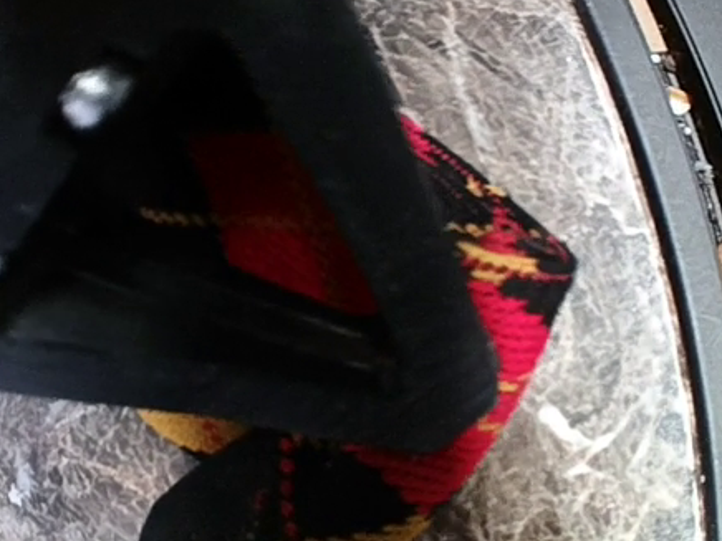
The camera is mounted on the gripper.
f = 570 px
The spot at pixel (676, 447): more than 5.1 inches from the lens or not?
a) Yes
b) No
b
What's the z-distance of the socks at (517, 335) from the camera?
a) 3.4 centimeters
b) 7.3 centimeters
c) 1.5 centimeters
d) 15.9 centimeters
b
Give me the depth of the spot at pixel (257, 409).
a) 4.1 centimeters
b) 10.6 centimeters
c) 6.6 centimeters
c
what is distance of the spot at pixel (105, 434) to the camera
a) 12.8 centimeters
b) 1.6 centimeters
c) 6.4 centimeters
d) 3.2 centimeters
a
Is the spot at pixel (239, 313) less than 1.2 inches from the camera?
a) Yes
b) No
b
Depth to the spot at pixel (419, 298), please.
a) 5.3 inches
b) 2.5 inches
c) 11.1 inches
b
